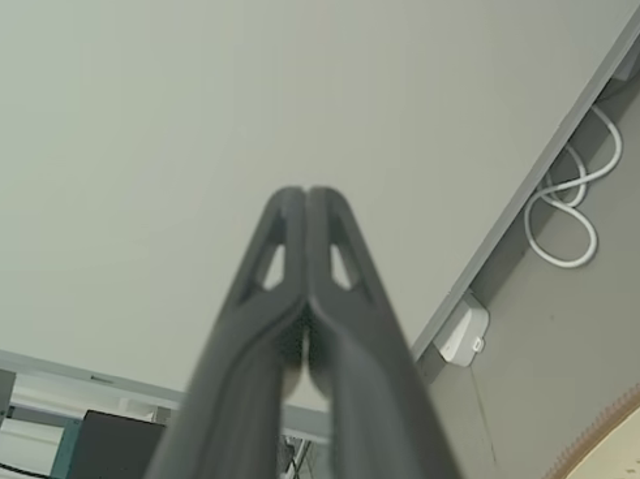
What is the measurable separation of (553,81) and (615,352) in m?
0.31

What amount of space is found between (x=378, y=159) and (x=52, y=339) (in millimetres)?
526

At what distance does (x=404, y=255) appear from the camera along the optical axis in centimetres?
86.1

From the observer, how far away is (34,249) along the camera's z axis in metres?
0.81

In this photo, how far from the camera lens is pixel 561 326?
0.79 metres

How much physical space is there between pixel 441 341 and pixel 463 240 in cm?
20.2

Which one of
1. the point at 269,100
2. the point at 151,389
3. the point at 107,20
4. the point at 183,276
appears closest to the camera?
the point at 107,20

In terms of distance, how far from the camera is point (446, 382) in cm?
100.3

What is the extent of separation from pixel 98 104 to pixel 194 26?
0.14 metres

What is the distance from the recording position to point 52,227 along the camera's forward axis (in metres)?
0.79

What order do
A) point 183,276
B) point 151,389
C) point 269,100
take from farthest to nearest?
1. point 151,389
2. point 183,276
3. point 269,100

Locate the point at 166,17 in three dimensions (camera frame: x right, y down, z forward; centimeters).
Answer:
(-16.2, -23.3, 64.2)

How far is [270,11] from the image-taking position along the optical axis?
2.117ft

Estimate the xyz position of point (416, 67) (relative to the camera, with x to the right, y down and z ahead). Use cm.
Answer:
(10.7, -19.4, 69.6)

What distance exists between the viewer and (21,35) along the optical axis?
0.64 metres

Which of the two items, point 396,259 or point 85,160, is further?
point 396,259

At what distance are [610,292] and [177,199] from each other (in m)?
0.52

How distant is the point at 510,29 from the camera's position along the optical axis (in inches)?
26.67

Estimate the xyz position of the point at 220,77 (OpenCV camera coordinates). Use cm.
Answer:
(-11.1, -18.0, 68.7)

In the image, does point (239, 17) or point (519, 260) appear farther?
point (519, 260)

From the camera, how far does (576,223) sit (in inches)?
31.96

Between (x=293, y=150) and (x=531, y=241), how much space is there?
0.36 meters

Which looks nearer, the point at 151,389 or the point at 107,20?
the point at 107,20
